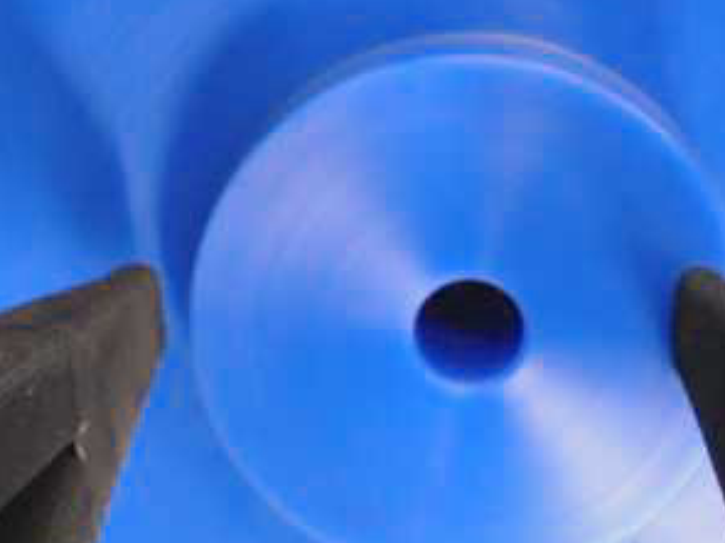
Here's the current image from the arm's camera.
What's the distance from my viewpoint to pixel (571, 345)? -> About 6.6 inches from the camera.
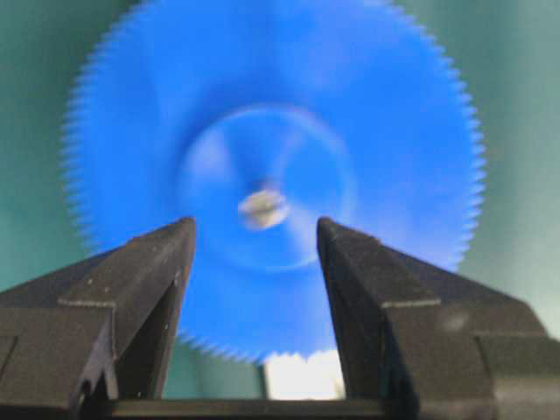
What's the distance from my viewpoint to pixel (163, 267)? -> About 5.0 inches from the camera.
